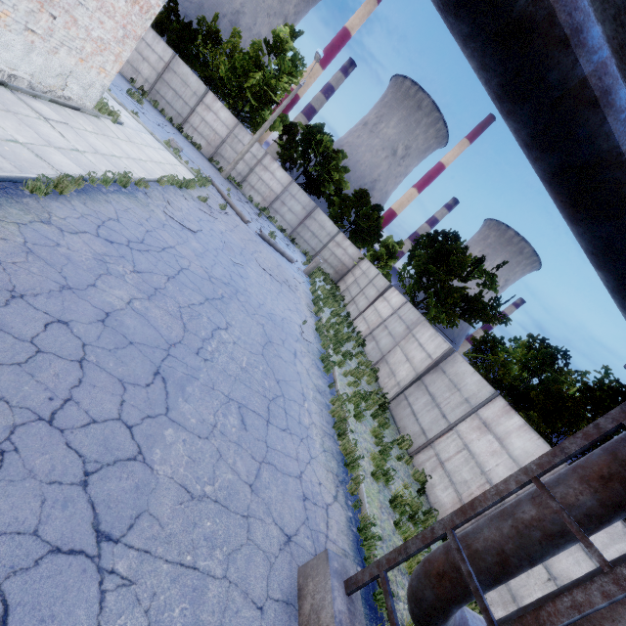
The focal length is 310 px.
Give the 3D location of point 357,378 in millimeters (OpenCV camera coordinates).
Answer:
(1834, 2680, 12898)

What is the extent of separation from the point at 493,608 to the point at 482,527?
5472 millimetres

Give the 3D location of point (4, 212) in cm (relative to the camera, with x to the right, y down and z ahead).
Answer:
(-486, -158, 493)

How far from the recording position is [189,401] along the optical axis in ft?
16.6

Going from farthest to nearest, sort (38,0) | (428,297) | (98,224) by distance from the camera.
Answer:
(428,297), (38,0), (98,224)

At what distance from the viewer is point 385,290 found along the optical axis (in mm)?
20969

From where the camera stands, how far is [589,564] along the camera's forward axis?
6352 millimetres

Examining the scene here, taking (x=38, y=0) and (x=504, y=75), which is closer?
(x=504, y=75)

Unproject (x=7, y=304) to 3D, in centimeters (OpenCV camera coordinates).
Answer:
(-381, -10, 391)

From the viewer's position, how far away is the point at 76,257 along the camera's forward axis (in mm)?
5453

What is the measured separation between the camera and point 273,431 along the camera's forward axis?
6.19 metres

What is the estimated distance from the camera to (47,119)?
8.37m

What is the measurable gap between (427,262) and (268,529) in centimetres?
1840

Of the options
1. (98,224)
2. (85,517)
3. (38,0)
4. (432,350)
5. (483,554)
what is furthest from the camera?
(432,350)

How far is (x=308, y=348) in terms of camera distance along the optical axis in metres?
11.2

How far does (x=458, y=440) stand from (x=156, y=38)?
3031 cm

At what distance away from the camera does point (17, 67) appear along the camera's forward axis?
7.99 metres

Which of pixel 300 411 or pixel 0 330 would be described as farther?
pixel 300 411

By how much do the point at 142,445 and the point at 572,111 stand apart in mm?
5074

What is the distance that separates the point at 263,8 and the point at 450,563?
103 meters

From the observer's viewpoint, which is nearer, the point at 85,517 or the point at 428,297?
the point at 85,517

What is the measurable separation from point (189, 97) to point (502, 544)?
96.6ft

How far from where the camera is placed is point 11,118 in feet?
23.1
